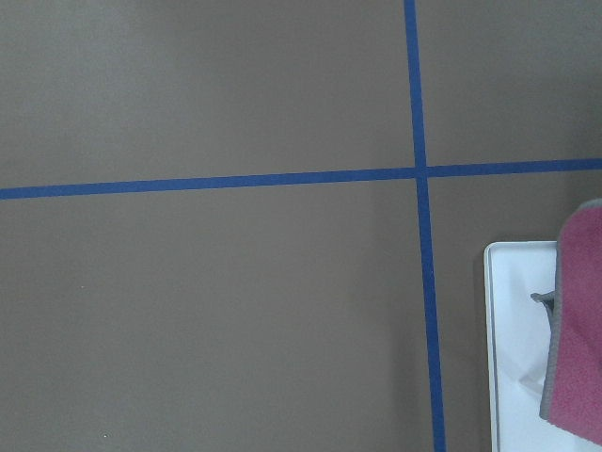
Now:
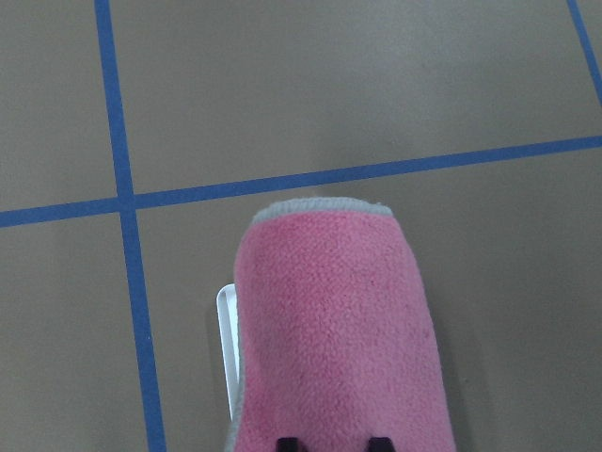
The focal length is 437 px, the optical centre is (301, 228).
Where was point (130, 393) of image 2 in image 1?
[417, 308]
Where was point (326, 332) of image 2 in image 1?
out of view
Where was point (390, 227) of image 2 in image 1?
out of view
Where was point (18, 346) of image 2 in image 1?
[345, 264]
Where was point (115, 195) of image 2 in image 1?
[413, 165]
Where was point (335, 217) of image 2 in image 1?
out of view
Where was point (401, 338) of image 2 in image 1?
out of view
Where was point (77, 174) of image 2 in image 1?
[388, 147]
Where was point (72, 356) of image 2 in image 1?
[380, 276]
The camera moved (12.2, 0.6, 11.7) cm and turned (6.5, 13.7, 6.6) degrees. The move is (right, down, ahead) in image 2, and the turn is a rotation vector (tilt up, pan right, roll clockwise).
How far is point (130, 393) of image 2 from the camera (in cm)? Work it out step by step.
Match in image 1: (417, 308)
Lens distortion: small
Corrected for the turn = (417, 308) rotated by (-6.5, -13.7, -6.6) degrees = (323, 349)
Disparity in x = 323 − 130 = 193 px
Pixels from centre = 323 − 301 = 22 px
Depth = (focal length × move right − pixels from centre × move ahead) ÷ disparity = (437 × 12.2 − 22 × 11.7) ÷ 193 = (5331.4 − 257.4) ÷ 193 = 5074 ÷ 193 = 26.3 cm
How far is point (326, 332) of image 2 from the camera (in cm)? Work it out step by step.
Match in image 1: out of view, so can't triangulate
Depth ≈ 16.1 cm
